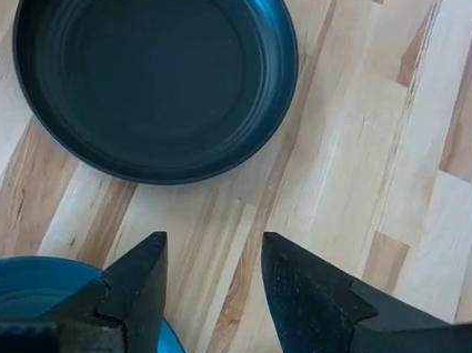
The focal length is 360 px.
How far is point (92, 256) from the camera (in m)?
0.246
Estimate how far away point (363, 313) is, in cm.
6.1
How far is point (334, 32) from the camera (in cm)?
30.1
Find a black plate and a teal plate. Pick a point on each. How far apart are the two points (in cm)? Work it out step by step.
Black plate: pixel (156, 62), depth ≈ 26.7 cm
Teal plate: pixel (10, 288), depth ≈ 21.9 cm
Gap across the image ≈ 17.6 cm
Depth gap = 26.7 - 21.9 = 4.8 cm
Total distance = √(gap across the image² + depth gap²) = √(17.6² + 4.8²) = 18.2 cm
